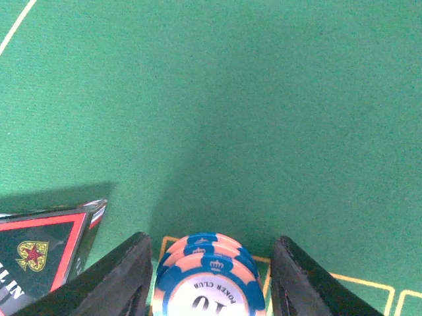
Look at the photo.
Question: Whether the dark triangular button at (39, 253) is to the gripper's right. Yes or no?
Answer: no

